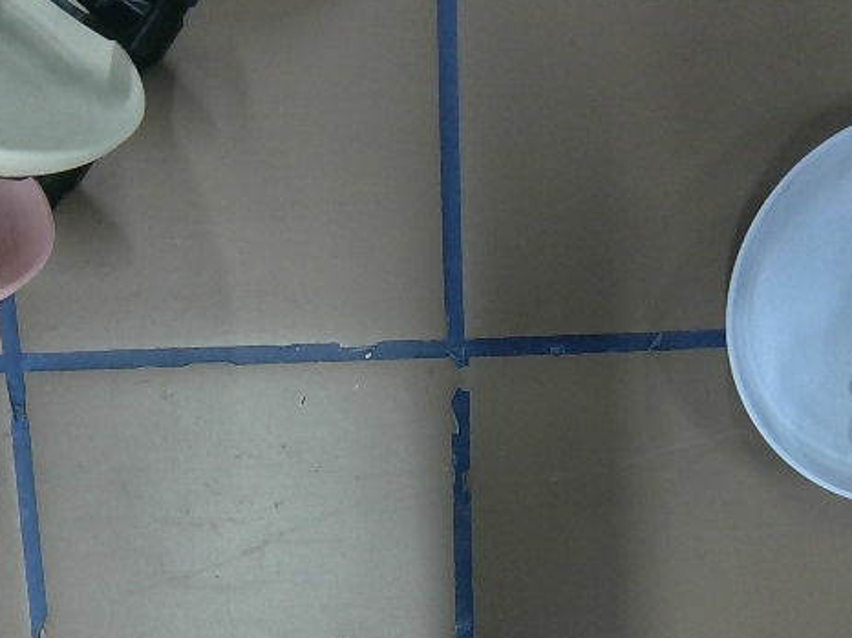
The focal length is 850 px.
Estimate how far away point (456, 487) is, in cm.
46.7
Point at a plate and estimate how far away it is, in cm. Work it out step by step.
Position in the image: (827, 242)
Endpoints: (846, 128), (846, 496)
Apparent size = 496 − 128 = 368 px
Actual size ≈ 18.5 cm
Distance from the camera = focal length × actual size ÷ apparent size = 850 × 18.5 ÷ 368 = 42.7 cm
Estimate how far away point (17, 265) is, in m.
0.37
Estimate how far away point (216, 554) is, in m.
0.47
